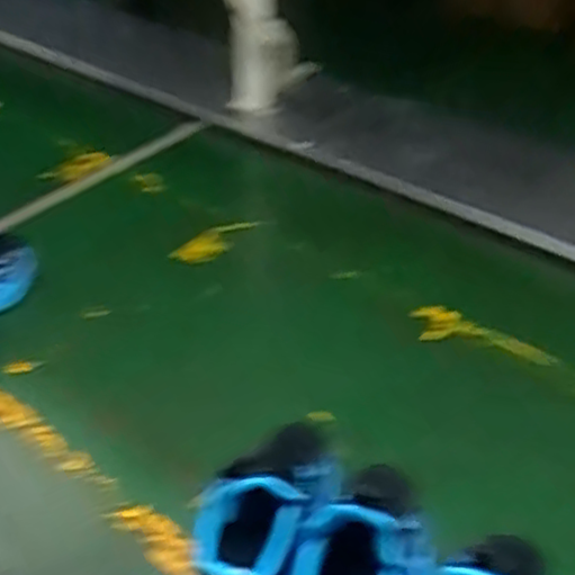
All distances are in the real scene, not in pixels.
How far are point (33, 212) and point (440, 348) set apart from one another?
23.19 inches

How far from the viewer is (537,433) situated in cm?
79.7

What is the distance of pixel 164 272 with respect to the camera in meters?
0.99

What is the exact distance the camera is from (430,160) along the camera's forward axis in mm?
1105

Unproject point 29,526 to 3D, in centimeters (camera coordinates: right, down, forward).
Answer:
(-23.3, 21.5, 68.3)

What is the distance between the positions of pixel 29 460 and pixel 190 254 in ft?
1.21

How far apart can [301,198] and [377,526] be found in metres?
0.64

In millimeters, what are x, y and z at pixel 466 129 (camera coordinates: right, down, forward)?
(238, -208, 1130)

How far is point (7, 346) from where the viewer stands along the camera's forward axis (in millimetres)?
869

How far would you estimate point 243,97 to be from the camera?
1326 millimetres

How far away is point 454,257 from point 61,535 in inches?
22.69

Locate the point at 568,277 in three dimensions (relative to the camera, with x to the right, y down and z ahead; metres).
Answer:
(0.330, -0.008, 0.979)

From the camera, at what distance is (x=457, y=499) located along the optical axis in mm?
715

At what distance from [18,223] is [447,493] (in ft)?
2.21

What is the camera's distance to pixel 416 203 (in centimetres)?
106.9

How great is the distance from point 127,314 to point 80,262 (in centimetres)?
11.9

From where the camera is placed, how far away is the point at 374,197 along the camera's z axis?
3.590 ft

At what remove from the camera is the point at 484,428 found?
80.0cm
